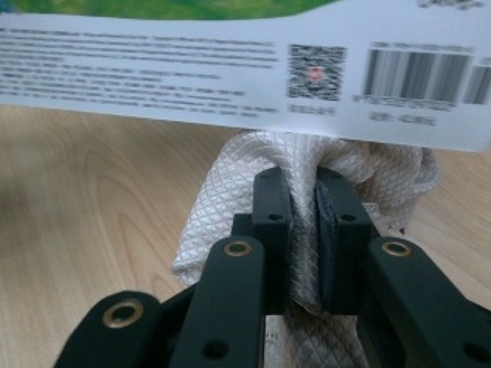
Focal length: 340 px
What is the depth value of the barcode at (420, 76), in millimeters?
91 mm
What does the barcode at (420, 76) measure lengthwise, in millimeters?
24 mm
Can I get the width of the barcode at (420, 76), in millimeters?
12 mm
